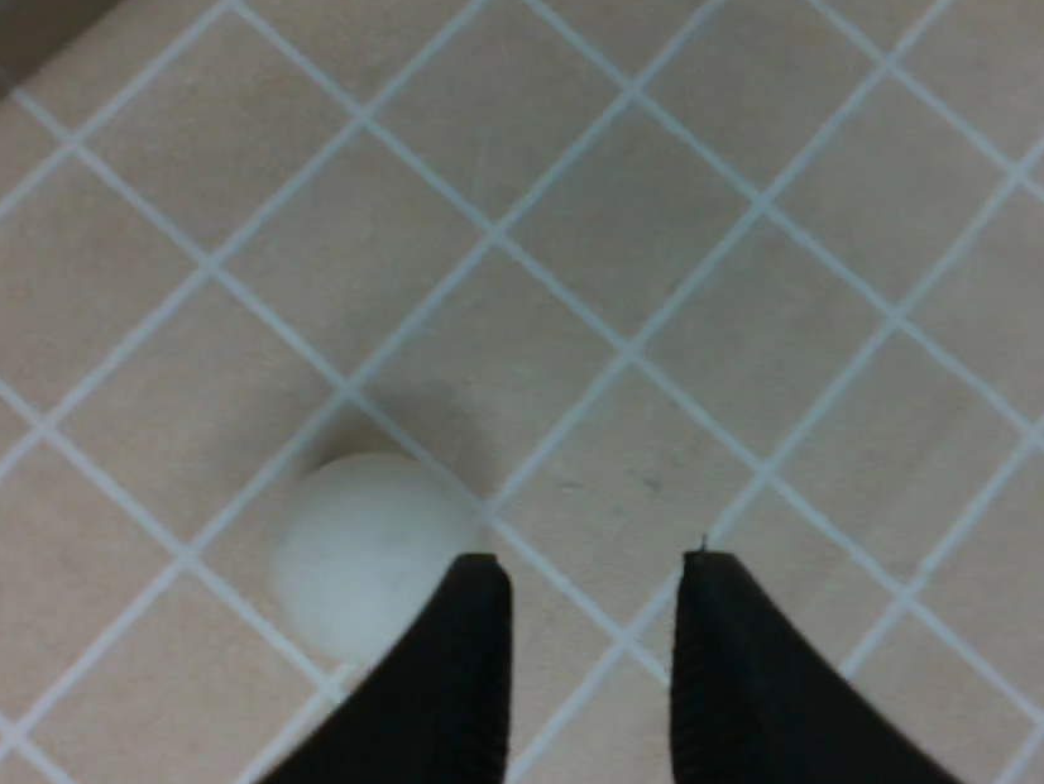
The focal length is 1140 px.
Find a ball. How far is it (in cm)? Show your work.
Location: (362, 548)
Edges: (285, 626), (430, 468)
Apparent span = √((430 - 285)² + (626 - 468)²) = 214 px
Actual span ≈ 3.9 cm
Depth = focal length · actual span / apparent span = 1140 · 3.9 / 214 = 20.8 cm
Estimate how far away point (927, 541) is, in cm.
24.9
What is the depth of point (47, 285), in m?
0.242
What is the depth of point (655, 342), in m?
0.252
